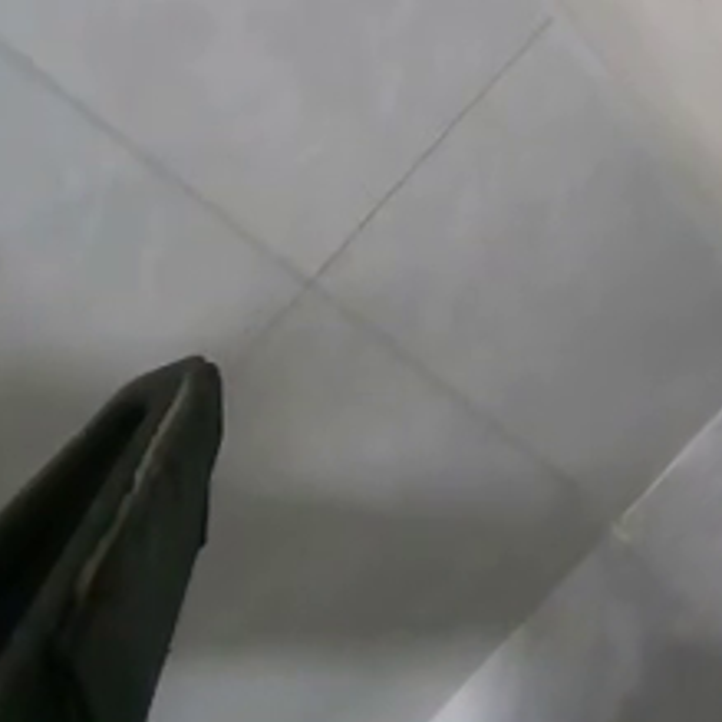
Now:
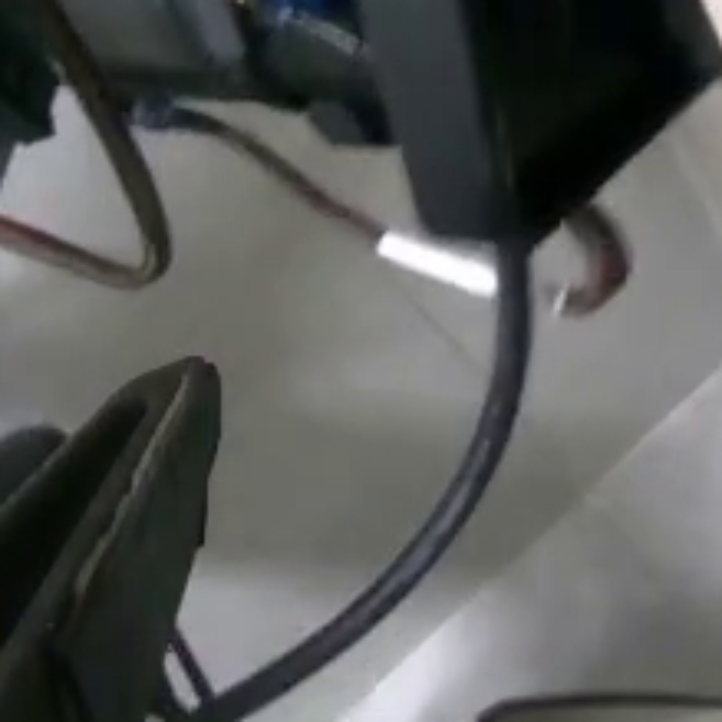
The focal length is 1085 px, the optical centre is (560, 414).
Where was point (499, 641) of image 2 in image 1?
[527, 693]
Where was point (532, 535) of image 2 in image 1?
[560, 572]
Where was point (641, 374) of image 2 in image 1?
[657, 405]
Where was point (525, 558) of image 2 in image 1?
[555, 595]
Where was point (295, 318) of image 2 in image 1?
[290, 393]
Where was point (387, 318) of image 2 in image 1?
[385, 382]
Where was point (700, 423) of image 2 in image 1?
out of view
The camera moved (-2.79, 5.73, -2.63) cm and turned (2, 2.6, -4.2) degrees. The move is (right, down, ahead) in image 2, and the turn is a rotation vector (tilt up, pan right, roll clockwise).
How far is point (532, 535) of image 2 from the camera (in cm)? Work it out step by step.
Match in image 1: (560, 572)
Lens distortion: small
Without the rotation = (560, 572) rotated by (-2, -2.6, 4.2) degrees = (498, 609)
Disparity in y = 609 - 535 = 74 px
Pixels from centre = 609 - 414 = 195 px
Depth = (focal length × move down - pixels from centre × move ahead) / disparity = (1085 × 5.73 - 195 × (-2.63)) / 74 = (6217.05 - (-512.85)) / 74 = 6729.9 / 74 = 90.9 cm
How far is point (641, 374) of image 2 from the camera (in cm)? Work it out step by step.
Match in image 1: (657, 405)
Lens distortion: small
Without the rotation = (657, 405) rotated by (-2, -2.6, 4.2) degrees = (607, 448)
Disparity in y = 448 - 374 = 74 px
Pixels from centre = 448 - 414 = 34 px
Depth = (focal length × move down - pixels from centre × move ahead) / disparity = (1085 × 5.73 - 34 × (-2.63)) / 74 = (6217.05 - (-89.42)) / 74 = 6306.47 / 74 = 85.2 cm
